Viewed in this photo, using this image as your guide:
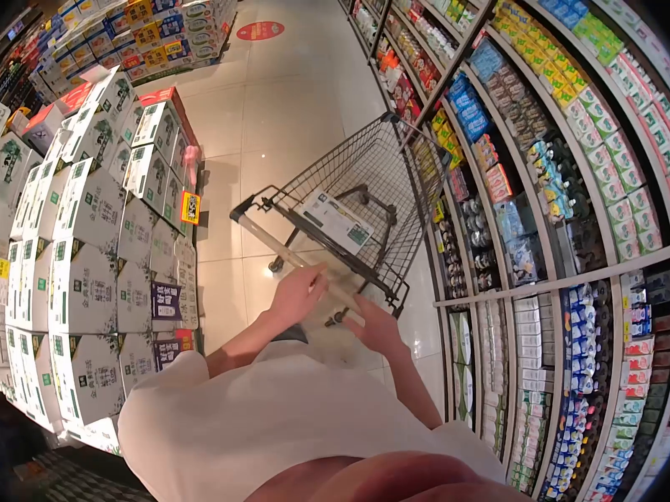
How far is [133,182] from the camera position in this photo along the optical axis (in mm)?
790

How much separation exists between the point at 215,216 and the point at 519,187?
1683 mm

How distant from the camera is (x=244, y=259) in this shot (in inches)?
58.65

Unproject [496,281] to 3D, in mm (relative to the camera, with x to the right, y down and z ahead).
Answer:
(799, 150, 1098)

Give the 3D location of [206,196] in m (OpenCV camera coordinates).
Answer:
(-0.841, -0.359, 1.524)

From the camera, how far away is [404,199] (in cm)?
120.0

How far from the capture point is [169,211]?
105.1 cm

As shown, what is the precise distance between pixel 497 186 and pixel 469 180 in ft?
0.796

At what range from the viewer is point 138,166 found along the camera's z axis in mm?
817

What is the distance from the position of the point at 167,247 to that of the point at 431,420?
122.5 cm

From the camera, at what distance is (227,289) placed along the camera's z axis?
1.422 meters

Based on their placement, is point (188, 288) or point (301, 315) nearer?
point (301, 315)

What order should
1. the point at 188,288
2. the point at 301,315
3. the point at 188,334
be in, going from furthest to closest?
the point at 188,288 > the point at 188,334 > the point at 301,315

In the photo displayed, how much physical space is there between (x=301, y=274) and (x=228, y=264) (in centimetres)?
110.3

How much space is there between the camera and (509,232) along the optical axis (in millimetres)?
975

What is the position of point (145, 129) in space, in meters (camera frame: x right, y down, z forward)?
(-0.857, -0.560, 0.843)

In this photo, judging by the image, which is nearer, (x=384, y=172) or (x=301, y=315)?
(x=301, y=315)

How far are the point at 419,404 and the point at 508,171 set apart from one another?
1039 millimetres

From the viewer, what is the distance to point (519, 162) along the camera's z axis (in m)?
0.816

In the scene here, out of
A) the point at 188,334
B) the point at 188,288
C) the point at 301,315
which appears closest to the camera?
the point at 301,315

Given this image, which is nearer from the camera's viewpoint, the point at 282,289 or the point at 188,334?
the point at 282,289

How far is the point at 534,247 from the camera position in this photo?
2.706 ft

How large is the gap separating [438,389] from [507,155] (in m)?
1.463
